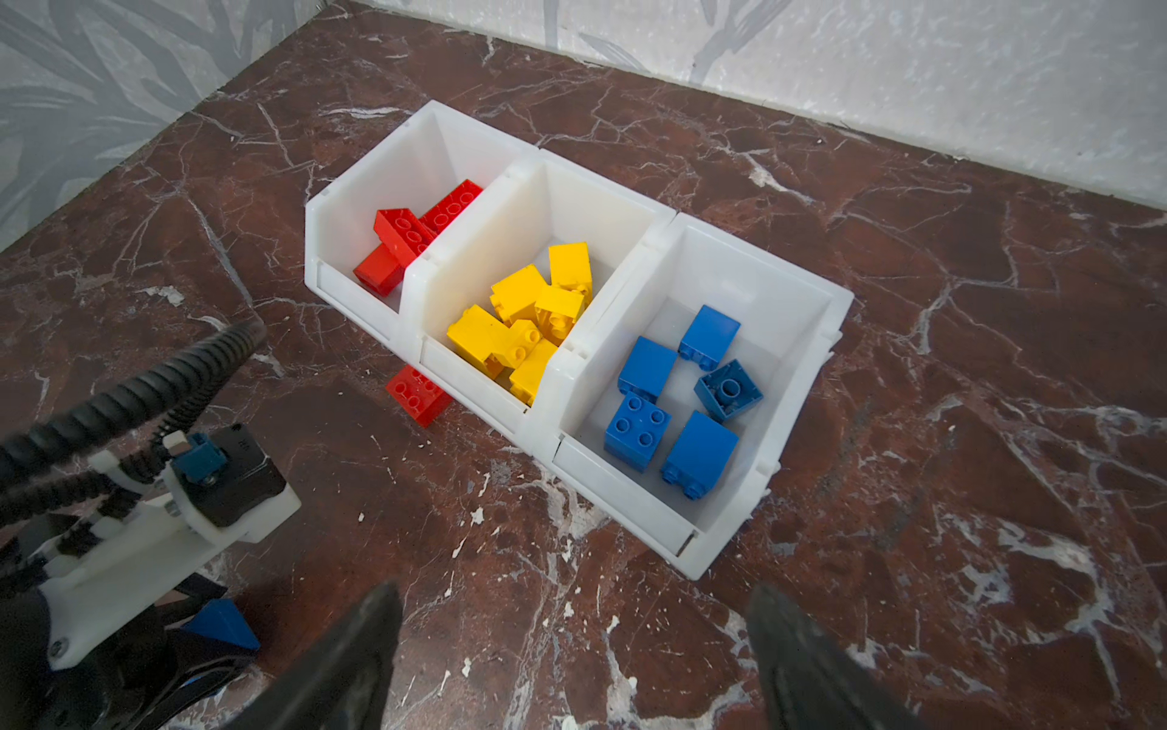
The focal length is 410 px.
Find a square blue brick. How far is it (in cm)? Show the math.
Position in the image: (702, 449)
Opposite edges: (682, 486), (718, 424)
Span in the image = √((718 - 682)² + (486 - 424)²) = 72 px
Actual span ≈ 4.4 cm
Depth = focal length × actual span / span in the image = 410 × 4.4 / 72 = 25.1 cm
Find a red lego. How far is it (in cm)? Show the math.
Position in the image: (423, 399)
Opposite edges: (397, 374), (438, 413)
Span in the image = √((438 - 397)² + (413 - 374)²) = 57 px
Actual span ≈ 4.5 cm
Depth = focal length × actual span / span in the image = 410 × 4.5 / 57 = 32.4 cm
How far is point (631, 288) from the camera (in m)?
0.26
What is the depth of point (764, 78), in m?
0.47
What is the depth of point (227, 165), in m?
0.47
